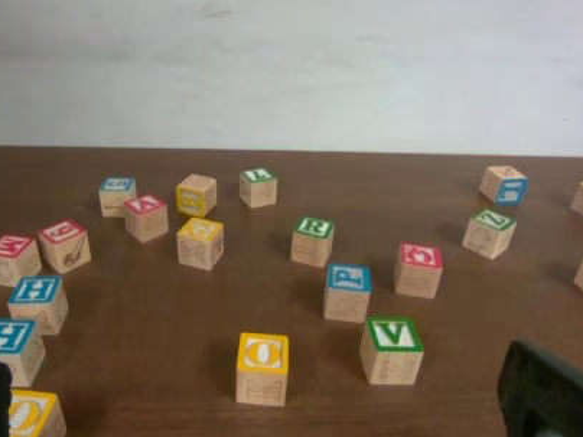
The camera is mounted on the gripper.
side-to-side offset of the block seen at (263,358) from fingertips
In millimeters, please.
15 mm to the right.
If the end effector travels 100 mm straight along where it's pointed, does it stop short of the block seen at (263,358)?
A. No
B. Yes
B
